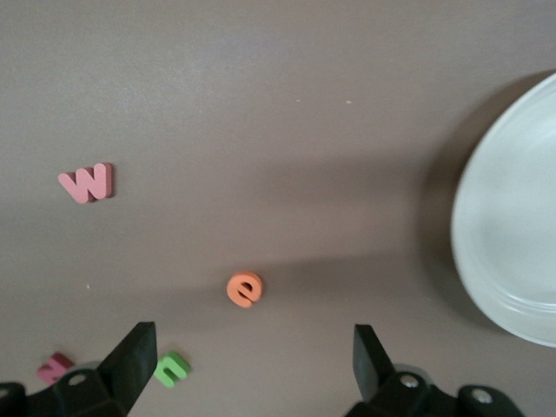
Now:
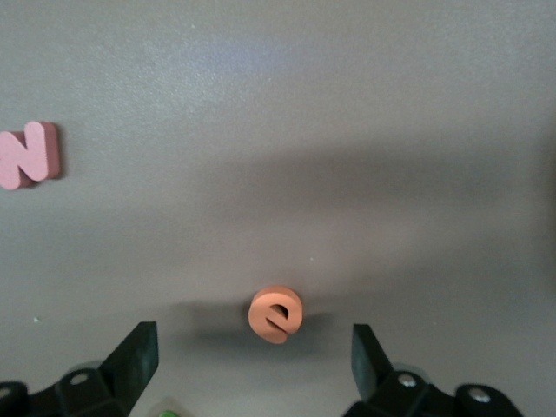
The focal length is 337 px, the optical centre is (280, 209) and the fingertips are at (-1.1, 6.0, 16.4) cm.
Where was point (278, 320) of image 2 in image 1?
[245, 292]
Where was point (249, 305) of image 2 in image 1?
[227, 282]
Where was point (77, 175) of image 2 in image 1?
[123, 194]
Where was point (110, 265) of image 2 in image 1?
[139, 254]
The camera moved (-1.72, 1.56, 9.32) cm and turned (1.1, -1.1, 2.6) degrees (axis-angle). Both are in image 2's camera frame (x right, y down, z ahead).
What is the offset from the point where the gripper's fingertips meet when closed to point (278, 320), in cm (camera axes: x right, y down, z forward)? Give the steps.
Match in image 1: (245, 292)
Lens distortion: small
With the camera's turn undone = (245, 292) rotated by (-1.1, 1.1, -2.6) degrees = (255, 300)
Parallax in x = 255 − 278 = -23 px
Pixels from centre = 255 − 280 = -25 px
Depth = (focal length × move right − pixels from centre × move ahead) ÷ parallax = (337 × (-1.72) − (-25) × 9.32) ÷ (-23) = (-579.64 − (-233)) ÷ (-23) = -346.64 ÷ (-23) = 15.1 cm
Right of the camera = (x − centre x) × depth ÷ focal length = (278 − 280) × 15.1 ÷ 337 = -0.1 cm
Down from the camera = (y − centre y) × depth ÷ focal length = (320 − 209) × 15.1 ÷ 337 = 5.0 cm
Offset = (right, down, depth) − fingertips = (-0.1, 5.0, 15.1) − (-1.1, 6.0, 16.4) = (1.0, -1.0, -1.3) cm
Is that point where the fingertips would close? maybe
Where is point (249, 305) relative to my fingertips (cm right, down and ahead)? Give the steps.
Match in image 1: (227, 282)
Lens distortion: small
With the camera's turn undone = (227, 282) rotated by (-1.1, 1.1, -2.6) degrees = (237, 291)
Parallax in y = 291 − 305 = -14 px
Pixels from centre = 291 − 209 = 82 px
Depth = (focal length × move down − pixels from centre × move ahead) ÷ parallax = (337 × 1.56 − 82 × 9.32) ÷ (-14) = (525.72 − 764.24) ÷ (-14) = -238.52 ÷ (-14) = 17.0 cm
Right of the camera = (x − centre x) × depth ÷ focal length = (249 − 280) × 17.0 ÷ 337 = -1.6 cm
Down from the camera = (y − centre y) × depth ÷ focal length = (305 − 209) × 17.0 ÷ 337 = 4.8 cm
Offset = (right, down, depth) − fingertips = (-1.6, 4.8, 17.0) − (-1.1, 6.0, 16.4) = (-0.5, -1.2, 0.6) cm
Is that point where the fingertips would close? maybe
